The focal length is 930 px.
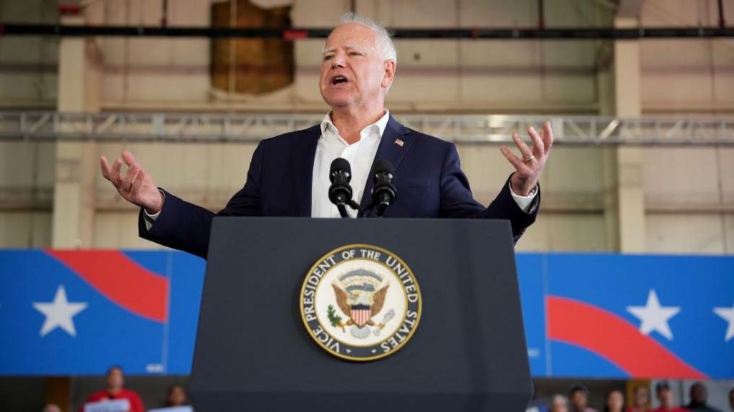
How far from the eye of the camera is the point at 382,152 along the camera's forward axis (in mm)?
1952

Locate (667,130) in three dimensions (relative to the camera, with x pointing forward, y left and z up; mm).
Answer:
(11094, -3583, 897)

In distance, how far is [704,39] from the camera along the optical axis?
11516 mm

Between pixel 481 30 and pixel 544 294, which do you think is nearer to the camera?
pixel 544 294

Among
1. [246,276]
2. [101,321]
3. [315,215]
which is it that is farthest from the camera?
[101,321]

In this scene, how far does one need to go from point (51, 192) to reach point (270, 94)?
291 centimetres

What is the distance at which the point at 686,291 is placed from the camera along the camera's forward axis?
27.1 ft

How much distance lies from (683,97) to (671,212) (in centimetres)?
144

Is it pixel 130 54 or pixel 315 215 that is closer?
pixel 315 215

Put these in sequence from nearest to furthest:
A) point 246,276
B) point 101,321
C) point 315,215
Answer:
point 246,276 < point 315,215 < point 101,321

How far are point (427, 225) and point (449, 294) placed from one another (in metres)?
0.11

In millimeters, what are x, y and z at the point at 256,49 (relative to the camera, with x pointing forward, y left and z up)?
(11516, 1370, 1933)

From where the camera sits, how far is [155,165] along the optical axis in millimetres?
11422

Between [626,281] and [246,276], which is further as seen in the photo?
[626,281]

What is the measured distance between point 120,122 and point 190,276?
8.96 feet

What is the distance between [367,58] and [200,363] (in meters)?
0.91

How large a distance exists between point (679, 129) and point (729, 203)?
146 cm

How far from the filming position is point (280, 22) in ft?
38.1

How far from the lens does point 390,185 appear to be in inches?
60.1

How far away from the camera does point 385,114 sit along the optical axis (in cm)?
211

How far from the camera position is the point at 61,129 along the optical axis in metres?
10.7

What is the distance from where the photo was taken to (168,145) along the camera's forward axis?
37.7 ft

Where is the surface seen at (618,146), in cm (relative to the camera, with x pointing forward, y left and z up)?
(1073, -290, 69)
